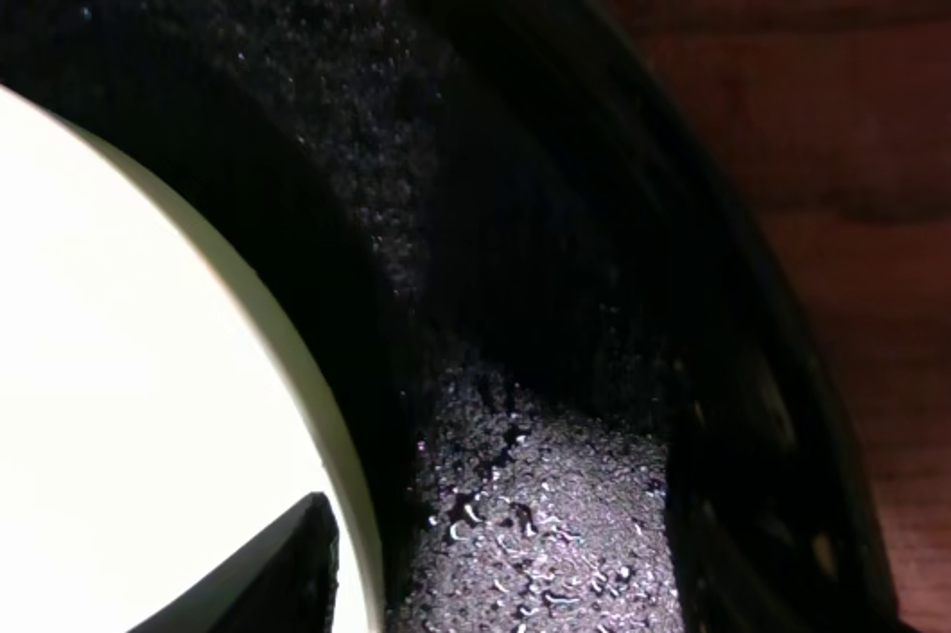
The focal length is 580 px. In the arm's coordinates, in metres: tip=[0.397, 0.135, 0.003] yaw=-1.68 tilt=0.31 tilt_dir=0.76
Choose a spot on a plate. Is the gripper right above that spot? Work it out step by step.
Plate: at (81, 359)
Going straight down, the gripper lands at: (503, 496)
Error right in the picture ≈ -0.088 m
Error up in the picture ≈ 0.021 m
Picture right, in the arm's axes = (cos(yaw), sin(yaw)) = (cos(-1.68), sin(-1.68)) = (-0.109, -0.994)
Picture up, in the arm's axes = (-sin(yaw), cos(yaw)) = (0.994, -0.109)
Move = error right · picture right + error up · picture up = -0.088 · (-0.109, -0.994) + 0.021 · (0.994, -0.109) = (0.030, 0.085) m
New position = tip + move = (0.397, 0.135) + (0.030, 0.085) = (0.427, 0.220) m
Length of the move = √(0.030² + 0.085²) = 0.090 m
Lined up (within 0.02 m)? 0.090 ≥ 0.02, so no
